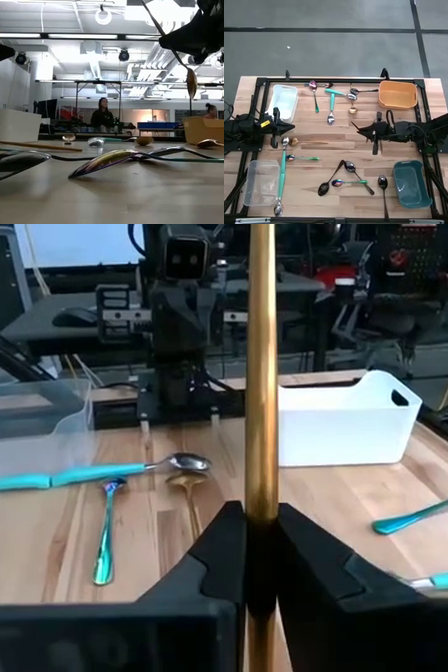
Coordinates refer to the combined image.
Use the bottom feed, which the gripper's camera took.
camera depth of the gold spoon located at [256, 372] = 0.102 m
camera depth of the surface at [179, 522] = 0.417 m
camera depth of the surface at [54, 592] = 0.337 m
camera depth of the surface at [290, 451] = 0.496 m
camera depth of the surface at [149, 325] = 0.422 m
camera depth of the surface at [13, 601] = 0.330 m
